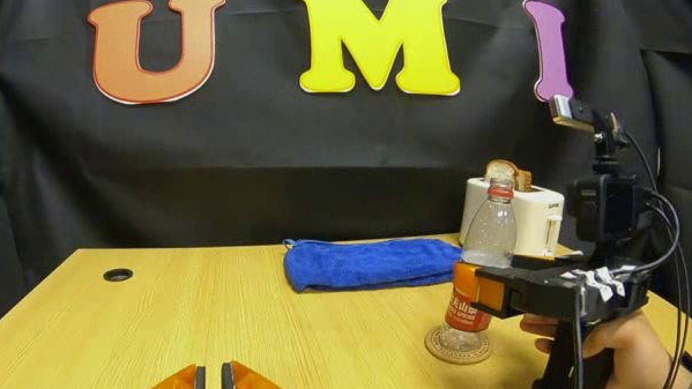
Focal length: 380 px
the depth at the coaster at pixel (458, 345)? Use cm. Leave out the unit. 40.3
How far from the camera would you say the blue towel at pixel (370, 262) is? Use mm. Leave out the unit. 615
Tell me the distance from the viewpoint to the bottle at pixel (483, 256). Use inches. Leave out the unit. 15.1
